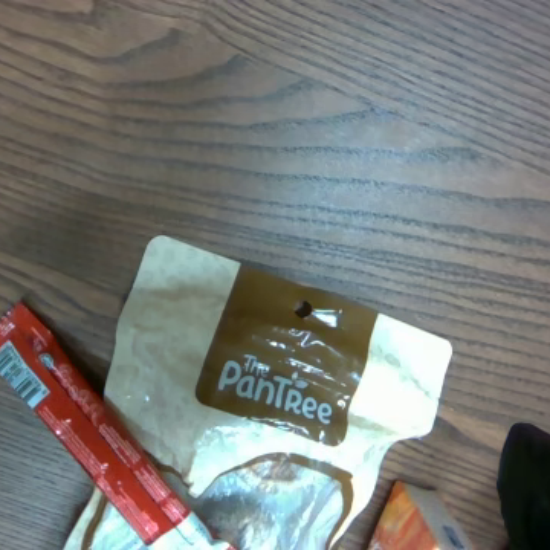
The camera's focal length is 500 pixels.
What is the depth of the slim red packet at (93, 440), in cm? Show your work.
True size ≈ 2.8 cm
Opposite edges: (75, 457), (118, 419)
Apparent size = √((118 − 75)² + (457 − 419)²) = 57 px
Depth = focal length × true size ÷ apparent size = 500 × 2.8 ÷ 57 = 24.6 cm
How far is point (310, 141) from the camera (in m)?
0.23
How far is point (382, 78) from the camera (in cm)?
22.2
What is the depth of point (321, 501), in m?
0.23
